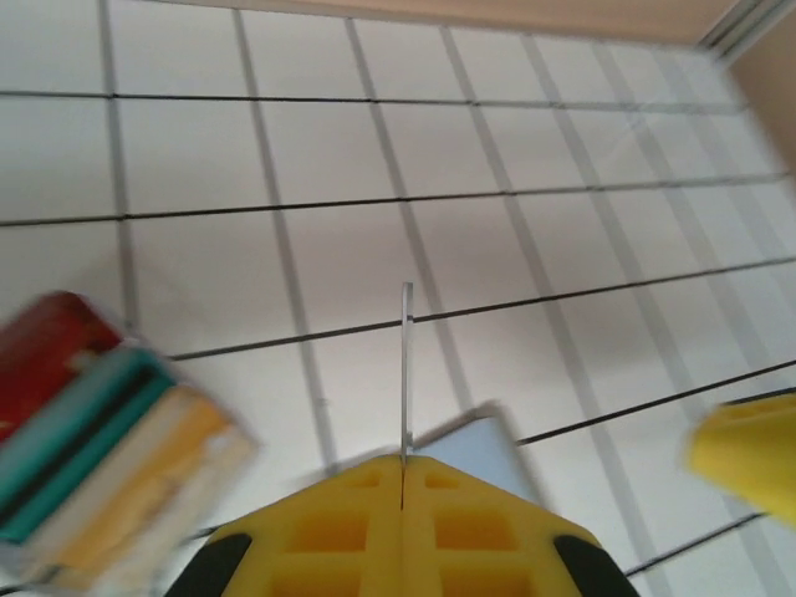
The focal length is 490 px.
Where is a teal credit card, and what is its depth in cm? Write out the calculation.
Position in the image: (62, 444)
Edge pixels: (41, 411), (95, 465)
Size in pixels = sqrt((95 - 41)^2 + (465 - 411)^2) = 76 px
True size ≈ 3.3 cm
Depth = focal length * true size / size in pixels = 490 * 3.3 / 76 = 21.3 cm
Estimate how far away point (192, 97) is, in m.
0.367
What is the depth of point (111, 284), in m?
0.298
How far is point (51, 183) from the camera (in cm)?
31.1
